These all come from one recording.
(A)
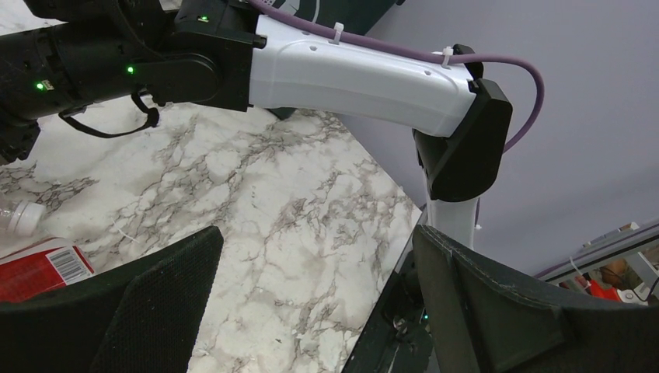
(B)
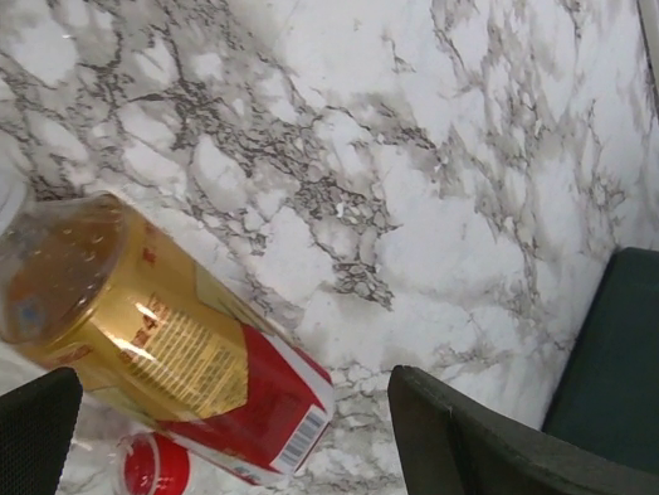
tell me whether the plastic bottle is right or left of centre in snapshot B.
left
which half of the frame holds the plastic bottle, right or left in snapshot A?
left
